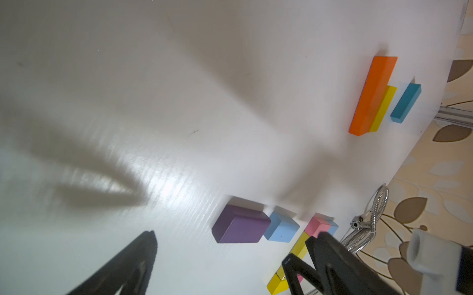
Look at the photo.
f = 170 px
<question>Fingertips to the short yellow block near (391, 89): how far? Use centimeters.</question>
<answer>about 27.2 centimeters</answer>
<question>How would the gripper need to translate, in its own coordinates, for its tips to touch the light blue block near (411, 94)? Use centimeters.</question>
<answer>right 30.2 centimeters, up 3.5 centimeters and forward 22.9 centimeters</answer>
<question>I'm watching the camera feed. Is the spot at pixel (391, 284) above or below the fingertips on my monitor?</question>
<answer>below</answer>
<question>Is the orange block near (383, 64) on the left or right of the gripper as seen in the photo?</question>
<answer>right</answer>
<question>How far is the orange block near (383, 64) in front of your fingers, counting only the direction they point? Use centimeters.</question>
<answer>about 14.1 centimeters</answer>
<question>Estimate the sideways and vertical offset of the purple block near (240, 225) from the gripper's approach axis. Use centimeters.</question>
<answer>right 0.4 centimeters and down 4.0 centimeters</answer>
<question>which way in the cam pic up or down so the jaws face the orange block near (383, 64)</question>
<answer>up</answer>
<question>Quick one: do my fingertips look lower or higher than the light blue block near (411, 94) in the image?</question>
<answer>lower</answer>
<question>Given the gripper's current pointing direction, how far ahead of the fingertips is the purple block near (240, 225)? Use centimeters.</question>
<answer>about 4.2 centimeters</answer>
